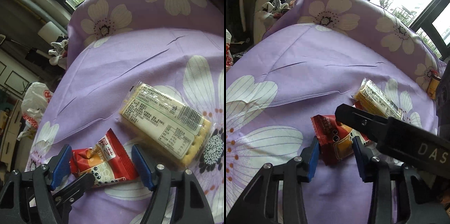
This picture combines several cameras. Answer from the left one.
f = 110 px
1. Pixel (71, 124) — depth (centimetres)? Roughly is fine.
17
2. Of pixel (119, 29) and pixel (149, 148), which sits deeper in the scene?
pixel (119, 29)
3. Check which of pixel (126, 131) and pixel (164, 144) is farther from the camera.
pixel (126, 131)
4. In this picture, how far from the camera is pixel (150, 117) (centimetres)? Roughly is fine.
11
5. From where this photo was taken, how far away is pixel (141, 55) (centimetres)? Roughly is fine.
17
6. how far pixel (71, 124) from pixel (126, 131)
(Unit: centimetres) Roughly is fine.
9
